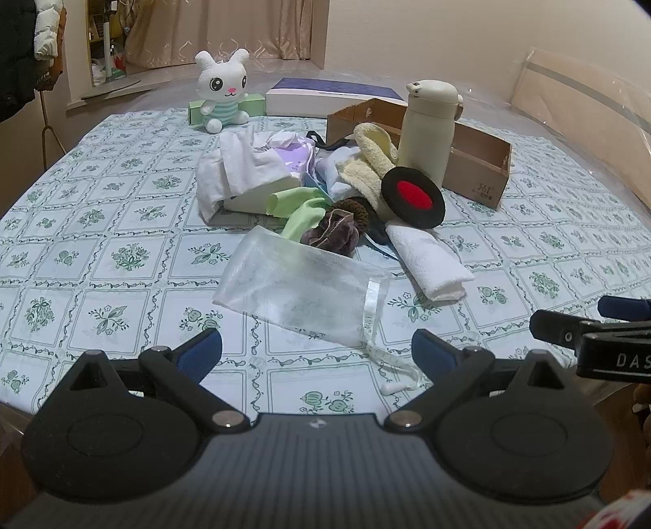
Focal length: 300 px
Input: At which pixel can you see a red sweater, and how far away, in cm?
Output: I can't tell, because I don't see any red sweater.
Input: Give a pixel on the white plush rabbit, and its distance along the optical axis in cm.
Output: <224, 92>, 54.2 cm
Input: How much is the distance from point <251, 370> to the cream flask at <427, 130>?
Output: 31.0 cm
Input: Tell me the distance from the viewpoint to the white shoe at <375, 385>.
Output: I can't see the white shoe here.
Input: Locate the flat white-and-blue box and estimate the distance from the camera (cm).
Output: <334, 96>, 65.2 cm
